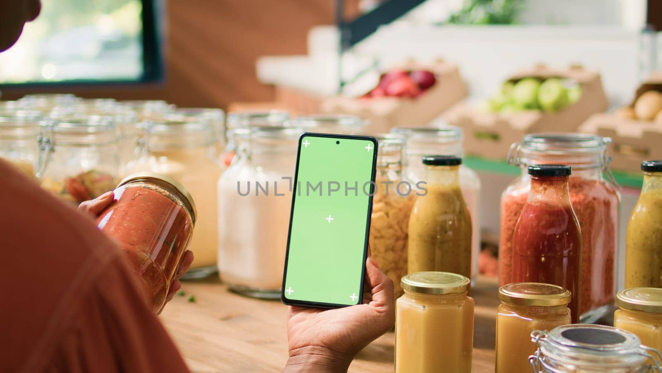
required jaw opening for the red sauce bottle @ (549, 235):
6 centimetres
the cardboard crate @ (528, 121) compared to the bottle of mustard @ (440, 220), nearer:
the bottle of mustard
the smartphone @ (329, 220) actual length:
18 centimetres
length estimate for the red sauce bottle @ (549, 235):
15 centimetres
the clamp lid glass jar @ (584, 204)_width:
13 centimetres
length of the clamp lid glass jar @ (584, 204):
20 centimetres
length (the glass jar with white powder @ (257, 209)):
20 centimetres
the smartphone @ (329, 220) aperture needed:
8 centimetres
